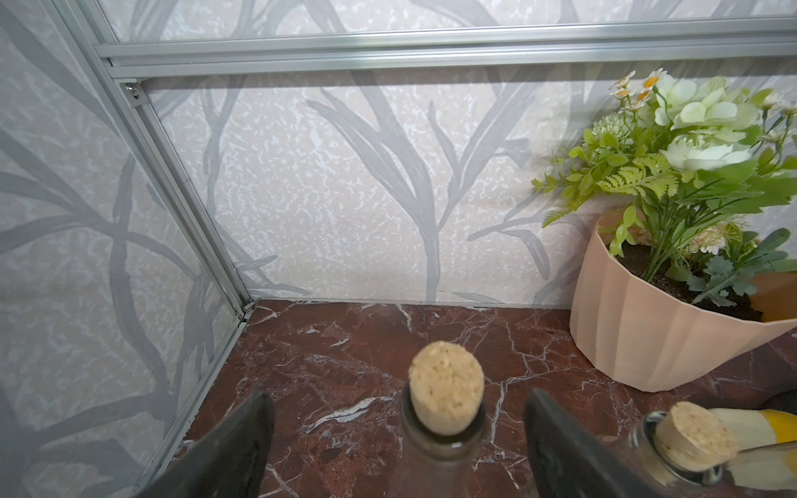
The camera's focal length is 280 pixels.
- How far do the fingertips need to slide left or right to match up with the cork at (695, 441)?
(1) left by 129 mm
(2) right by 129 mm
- 2
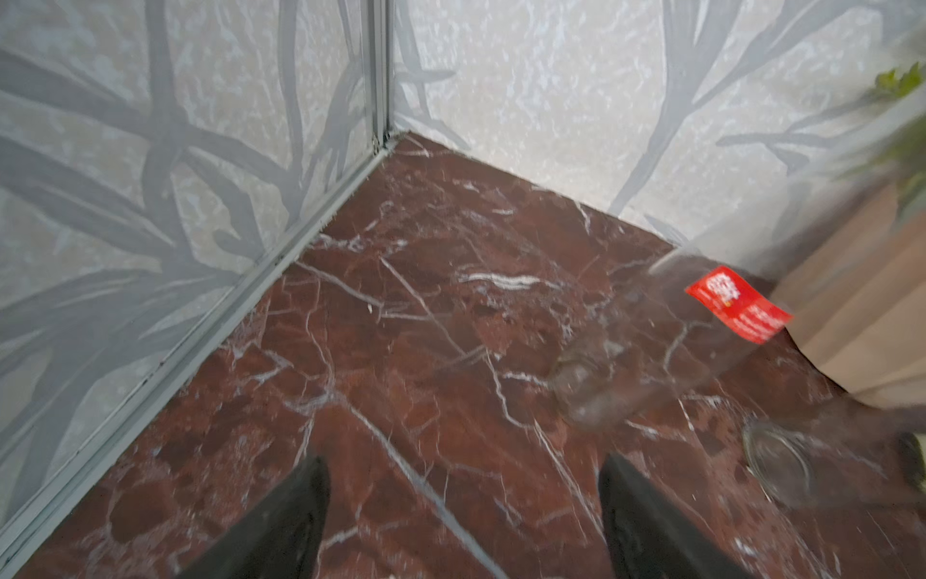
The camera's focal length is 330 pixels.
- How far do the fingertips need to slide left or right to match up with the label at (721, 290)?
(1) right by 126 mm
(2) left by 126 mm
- 1
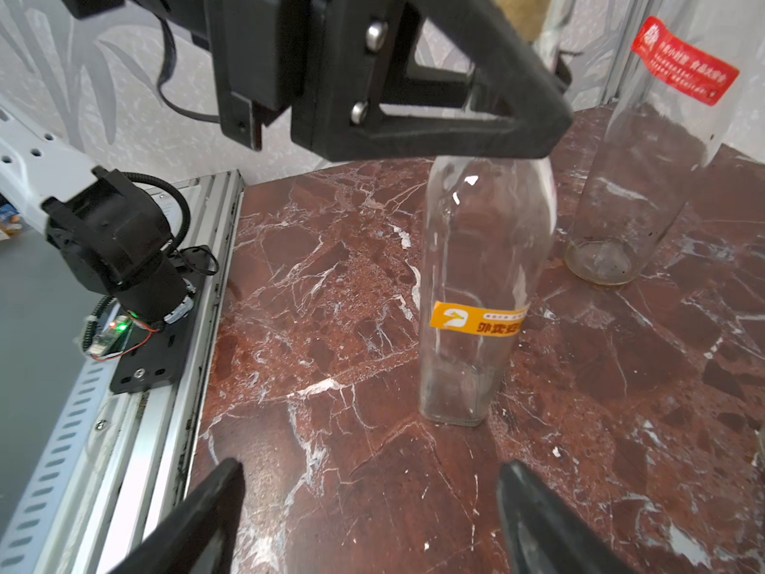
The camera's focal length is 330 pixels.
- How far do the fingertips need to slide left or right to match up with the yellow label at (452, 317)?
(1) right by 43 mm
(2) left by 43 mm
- 1
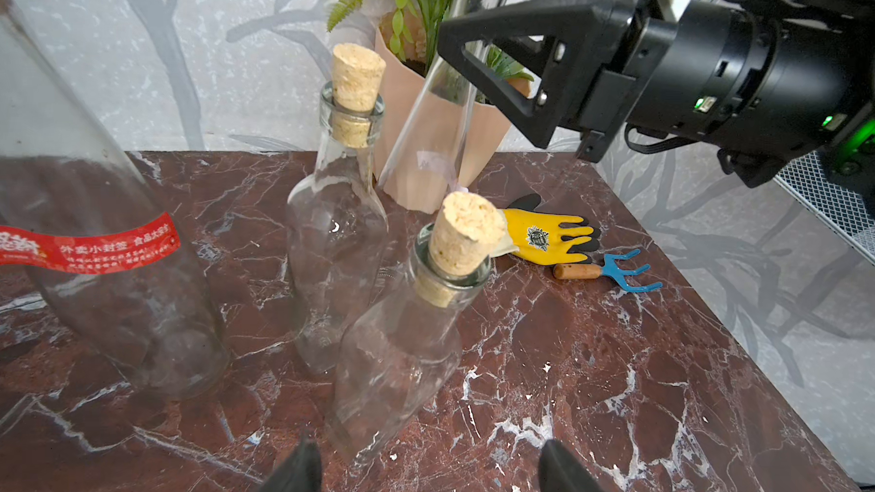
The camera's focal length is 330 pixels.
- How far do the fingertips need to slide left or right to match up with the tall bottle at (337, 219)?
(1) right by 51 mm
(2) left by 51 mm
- 2
